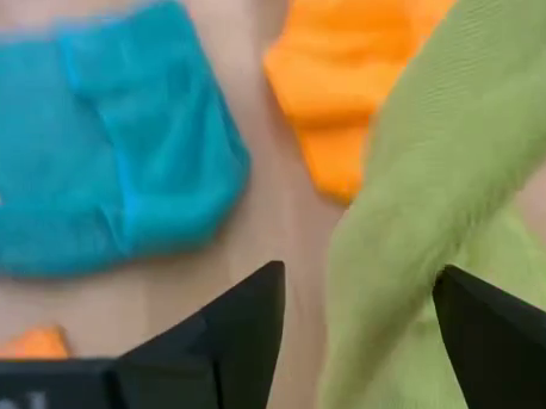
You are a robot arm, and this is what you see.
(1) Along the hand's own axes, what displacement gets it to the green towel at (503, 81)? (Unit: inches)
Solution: right: 1.7 in, up: 2.1 in, forward: 1.1 in
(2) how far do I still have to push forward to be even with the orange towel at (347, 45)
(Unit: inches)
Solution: 9.9 in
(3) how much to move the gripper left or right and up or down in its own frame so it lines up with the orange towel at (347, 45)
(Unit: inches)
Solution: right: 0.2 in, up: 2.9 in
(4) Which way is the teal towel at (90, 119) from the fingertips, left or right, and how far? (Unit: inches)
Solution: left: 7.1 in
